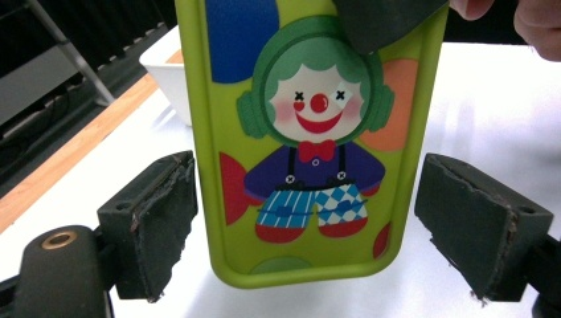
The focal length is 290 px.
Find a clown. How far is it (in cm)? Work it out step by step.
Pixel: (318, 100)
Edge pixels: (247, 133), (385, 123)
Size in pixels = √((385 - 247)² + (133 - 123)²) = 138 px
True size ≈ 4.1 cm
Depth = focal length · true size / size in pixels = 290 · 4.1 / 138 = 8.6 cm
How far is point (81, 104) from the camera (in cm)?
180.8
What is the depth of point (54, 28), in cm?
136.1
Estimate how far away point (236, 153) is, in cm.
8.4
